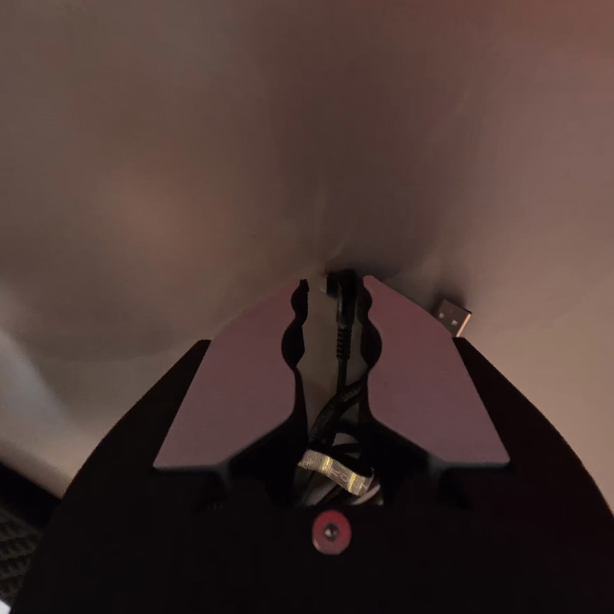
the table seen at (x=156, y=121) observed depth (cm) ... 16.2
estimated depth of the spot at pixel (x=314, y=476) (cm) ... 16.9
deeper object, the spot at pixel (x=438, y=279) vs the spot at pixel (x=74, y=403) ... spot at pixel (x=74, y=403)
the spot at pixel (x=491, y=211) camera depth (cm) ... 11.9
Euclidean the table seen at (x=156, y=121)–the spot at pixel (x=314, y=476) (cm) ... 18.9
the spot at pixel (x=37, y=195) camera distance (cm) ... 20.2
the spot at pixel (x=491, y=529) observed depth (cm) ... 4.9
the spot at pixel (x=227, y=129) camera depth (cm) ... 15.0
